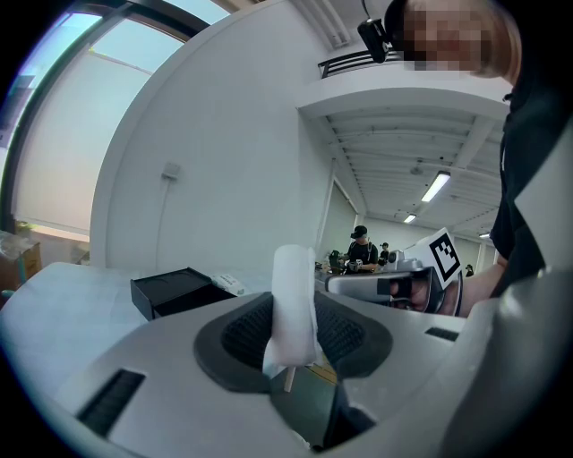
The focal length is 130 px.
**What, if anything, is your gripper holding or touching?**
A white, roughly cylindrical object is held between the gripper's dark jaws.

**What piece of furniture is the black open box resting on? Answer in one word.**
Table

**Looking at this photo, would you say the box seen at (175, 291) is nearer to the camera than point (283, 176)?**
Yes.

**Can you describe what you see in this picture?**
A fisheye view from a gripper shows a bright, white-walled indoor space with a white table, a person with a blurred face close by on the right, and other people in the background.

